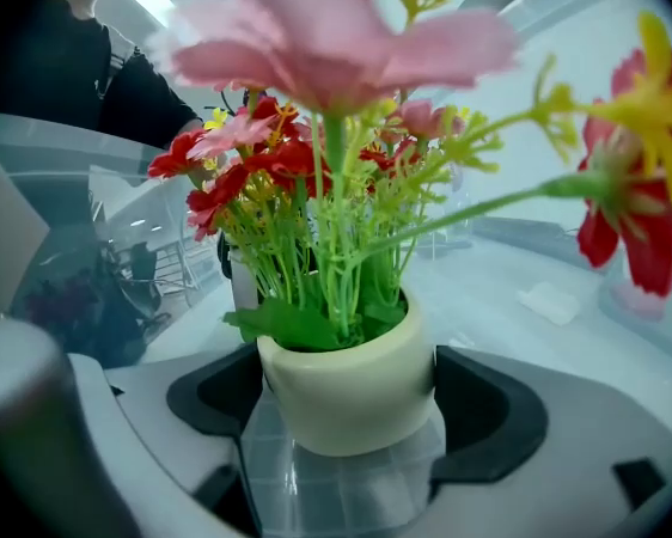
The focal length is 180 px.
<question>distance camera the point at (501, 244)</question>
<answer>31.8 cm</answer>
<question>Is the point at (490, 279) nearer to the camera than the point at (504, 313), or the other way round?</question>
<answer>The point at (504, 313)</answer>
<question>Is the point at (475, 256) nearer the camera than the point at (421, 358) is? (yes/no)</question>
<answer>No</answer>
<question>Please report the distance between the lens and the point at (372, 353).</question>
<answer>6.0 cm</answer>
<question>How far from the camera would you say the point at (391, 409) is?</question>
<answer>6.3 cm</answer>
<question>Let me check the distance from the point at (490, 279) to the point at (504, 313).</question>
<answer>9.0 cm</answer>
